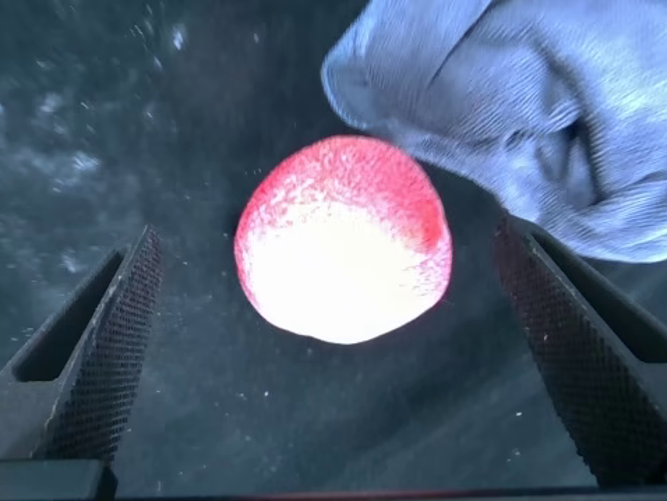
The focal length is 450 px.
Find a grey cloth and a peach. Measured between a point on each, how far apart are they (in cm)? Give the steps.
Grey cloth: pixel (564, 113), depth ≈ 13.0 cm
Peach: pixel (343, 240), depth ≈ 12.2 cm
Difference across the image ≈ 7.5 cm
Depth difference = 13.0 − 12.2 = 0.8 cm
Straight-line distance = √(difference across the image² + depth difference²) = √(7.5² + 0.8²) = 7.5 cm
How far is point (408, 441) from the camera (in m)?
0.22
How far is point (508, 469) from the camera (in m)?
0.24
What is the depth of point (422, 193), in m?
0.13
